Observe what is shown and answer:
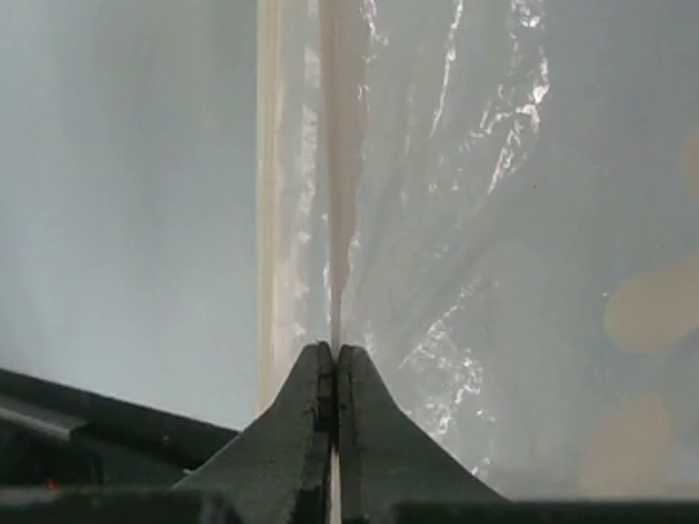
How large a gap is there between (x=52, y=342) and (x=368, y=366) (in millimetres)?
555

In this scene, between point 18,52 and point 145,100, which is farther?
point 18,52

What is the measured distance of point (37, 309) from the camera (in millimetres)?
623

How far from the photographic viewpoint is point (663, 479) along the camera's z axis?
33.8 centimetres

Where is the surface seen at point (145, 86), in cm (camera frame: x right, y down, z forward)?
(-13.2, -11.3, 48.3)

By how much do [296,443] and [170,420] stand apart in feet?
1.584

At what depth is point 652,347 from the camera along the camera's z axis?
13.01 inches

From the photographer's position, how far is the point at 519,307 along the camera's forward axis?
0.361 meters

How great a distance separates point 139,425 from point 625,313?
1.275 feet

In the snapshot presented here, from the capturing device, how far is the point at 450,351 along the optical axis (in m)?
0.388

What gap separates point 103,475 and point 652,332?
45.6cm

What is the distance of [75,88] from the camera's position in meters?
0.527

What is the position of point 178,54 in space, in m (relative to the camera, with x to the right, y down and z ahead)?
(-0.106, -0.128, 0.461)

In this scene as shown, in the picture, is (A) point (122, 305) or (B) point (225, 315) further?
(A) point (122, 305)

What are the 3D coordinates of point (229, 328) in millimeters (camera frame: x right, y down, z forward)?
(-78, 43, 487)

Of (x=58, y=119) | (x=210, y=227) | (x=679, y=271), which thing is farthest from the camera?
(x=58, y=119)

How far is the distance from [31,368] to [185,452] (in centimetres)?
19.4

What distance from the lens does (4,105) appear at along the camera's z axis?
0.582 m

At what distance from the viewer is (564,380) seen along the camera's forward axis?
0.357 m

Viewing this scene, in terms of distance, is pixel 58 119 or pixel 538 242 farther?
pixel 58 119

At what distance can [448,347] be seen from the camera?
388mm

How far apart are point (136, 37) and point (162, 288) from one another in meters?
0.167

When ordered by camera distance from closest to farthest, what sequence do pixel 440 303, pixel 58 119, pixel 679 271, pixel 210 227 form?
pixel 679 271 < pixel 440 303 < pixel 210 227 < pixel 58 119
